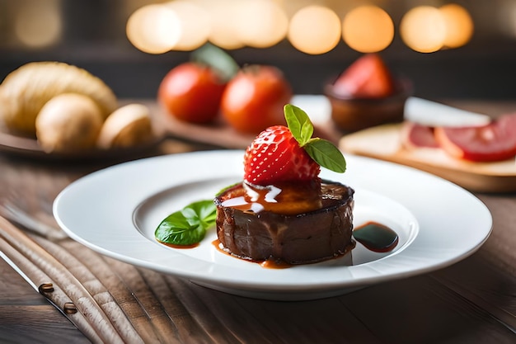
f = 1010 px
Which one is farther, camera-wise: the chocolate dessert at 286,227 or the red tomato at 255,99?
The red tomato
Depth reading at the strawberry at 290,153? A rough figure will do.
60 cm
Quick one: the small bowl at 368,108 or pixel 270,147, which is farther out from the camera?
The small bowl at 368,108
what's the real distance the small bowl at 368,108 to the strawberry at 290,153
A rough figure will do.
32 cm
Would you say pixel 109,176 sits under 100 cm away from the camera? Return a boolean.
True
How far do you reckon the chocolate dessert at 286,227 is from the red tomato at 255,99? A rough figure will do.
34 cm
